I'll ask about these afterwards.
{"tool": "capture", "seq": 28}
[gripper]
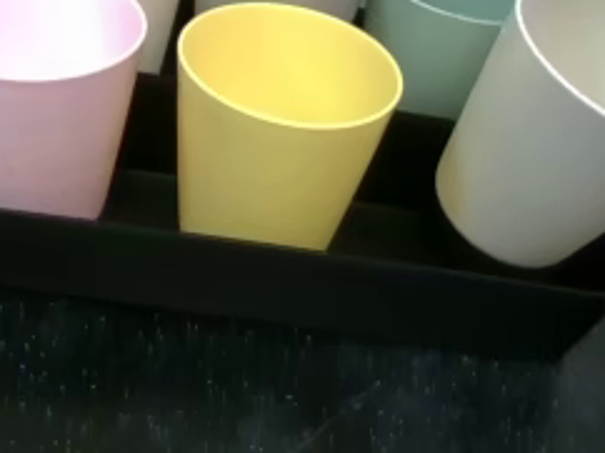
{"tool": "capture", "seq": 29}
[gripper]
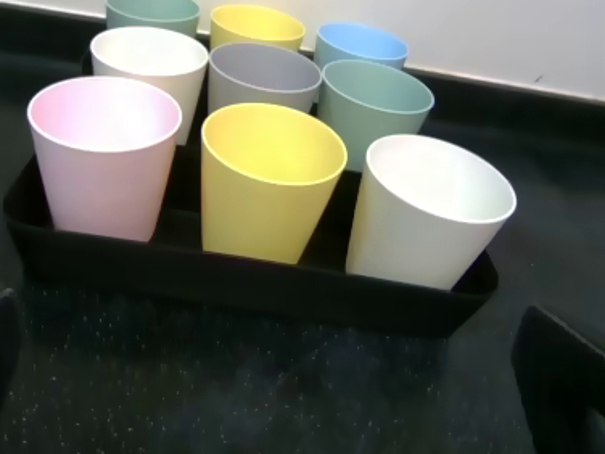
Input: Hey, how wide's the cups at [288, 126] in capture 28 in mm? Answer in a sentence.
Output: Side to side, the width of the cups at [288, 126] in capture 28 is about 69mm.
